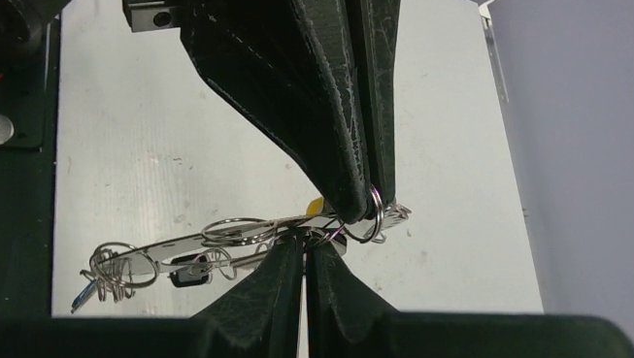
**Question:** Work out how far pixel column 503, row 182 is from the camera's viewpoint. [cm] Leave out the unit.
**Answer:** 72.9

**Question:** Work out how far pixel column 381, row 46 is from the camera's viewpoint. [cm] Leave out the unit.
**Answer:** 11.6

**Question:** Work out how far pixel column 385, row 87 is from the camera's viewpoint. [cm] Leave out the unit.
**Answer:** 12.0

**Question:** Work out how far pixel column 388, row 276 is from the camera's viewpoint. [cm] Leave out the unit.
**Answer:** 54.0

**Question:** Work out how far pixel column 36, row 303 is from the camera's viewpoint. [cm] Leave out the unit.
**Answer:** 33.6

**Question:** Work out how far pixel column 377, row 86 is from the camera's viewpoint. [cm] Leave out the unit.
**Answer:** 11.8

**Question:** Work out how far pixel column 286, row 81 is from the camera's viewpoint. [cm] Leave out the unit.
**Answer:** 12.5

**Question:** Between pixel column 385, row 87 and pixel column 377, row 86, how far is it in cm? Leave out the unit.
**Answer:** 0.3

